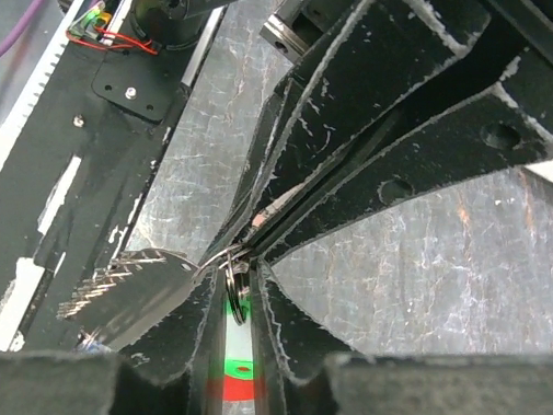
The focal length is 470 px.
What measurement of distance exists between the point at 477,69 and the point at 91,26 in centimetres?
40.5

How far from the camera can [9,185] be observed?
371 mm

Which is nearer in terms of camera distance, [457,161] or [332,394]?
[332,394]

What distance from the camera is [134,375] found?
3.9 centimetres

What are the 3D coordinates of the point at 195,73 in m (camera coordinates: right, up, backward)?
(-0.080, 0.130, -0.459)

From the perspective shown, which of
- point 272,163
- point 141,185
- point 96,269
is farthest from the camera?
point 141,185

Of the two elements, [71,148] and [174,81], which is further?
[174,81]

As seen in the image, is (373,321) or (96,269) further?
(373,321)

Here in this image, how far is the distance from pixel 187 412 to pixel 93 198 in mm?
366

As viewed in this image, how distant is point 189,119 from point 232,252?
1.039 ft

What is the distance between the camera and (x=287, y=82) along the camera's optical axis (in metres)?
0.166

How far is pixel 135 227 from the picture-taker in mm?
408

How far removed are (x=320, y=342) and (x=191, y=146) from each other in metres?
0.379

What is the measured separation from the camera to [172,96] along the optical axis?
44.0 centimetres

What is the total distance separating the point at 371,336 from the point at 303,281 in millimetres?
90

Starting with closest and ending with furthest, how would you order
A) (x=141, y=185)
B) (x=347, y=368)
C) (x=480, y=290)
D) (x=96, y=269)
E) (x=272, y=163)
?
(x=347, y=368) → (x=272, y=163) → (x=96, y=269) → (x=141, y=185) → (x=480, y=290)

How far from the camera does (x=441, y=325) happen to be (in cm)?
51.0

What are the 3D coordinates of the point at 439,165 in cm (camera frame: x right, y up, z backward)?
(3.9, 1.0, -11.7)

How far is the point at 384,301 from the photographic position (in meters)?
0.489

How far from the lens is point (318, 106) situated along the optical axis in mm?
119

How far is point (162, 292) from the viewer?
0.166 metres

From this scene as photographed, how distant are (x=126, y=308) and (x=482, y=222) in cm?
48.9

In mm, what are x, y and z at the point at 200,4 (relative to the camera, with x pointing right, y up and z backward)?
(-56, 149, -348)
